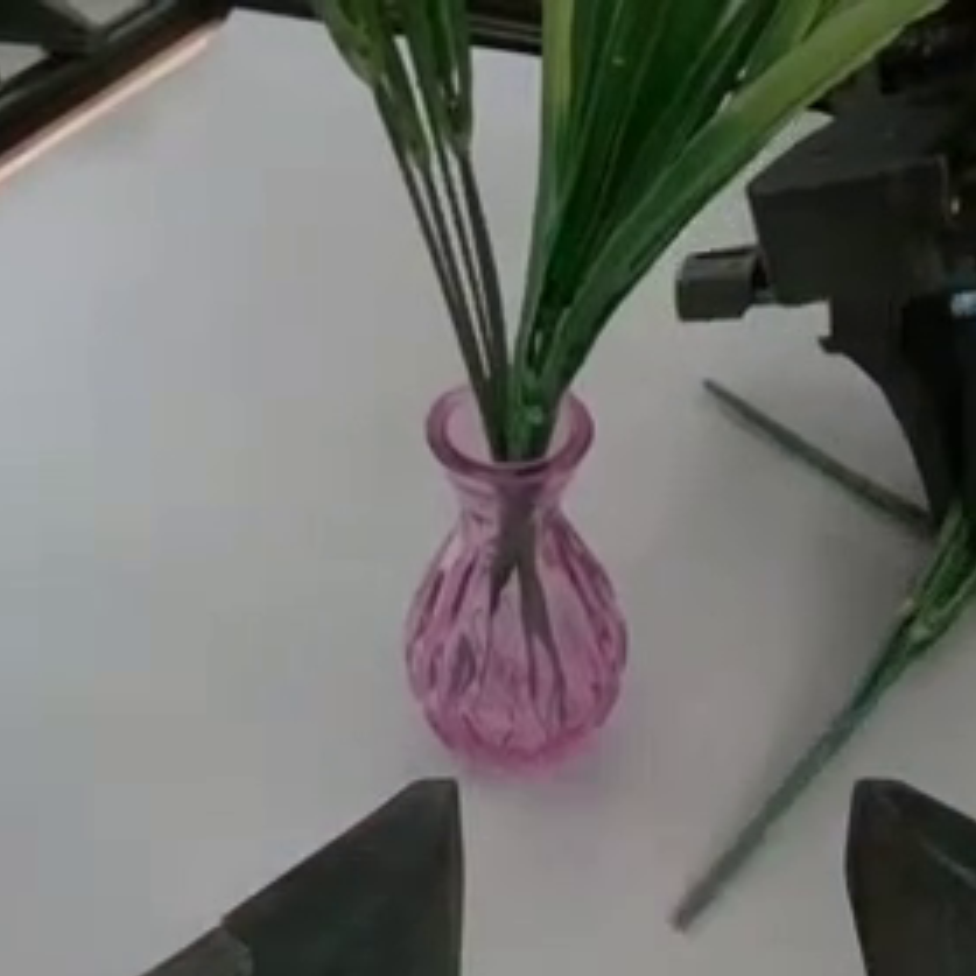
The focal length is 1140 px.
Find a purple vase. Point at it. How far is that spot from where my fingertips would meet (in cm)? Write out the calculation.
Where the fingertips would meet: at (659, 838), depth: about 11.0 cm
Purple vase: at (515, 641), depth: about 28.5 cm
Forward = object depth - fingertip depth = 28.5 - 11.0 = 17.5 cm
Right of the fingertips: about -2.0 cm
Down from the fingertips: about -1.9 cm
Distance = sqrt(forward^2 + right^2 + down^2) = sqrt(17.5^2 + (-2.0)^2 + (-1.9)^2) = 17.7 cm
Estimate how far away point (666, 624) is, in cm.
36.5
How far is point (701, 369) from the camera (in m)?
0.45
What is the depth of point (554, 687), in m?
0.29
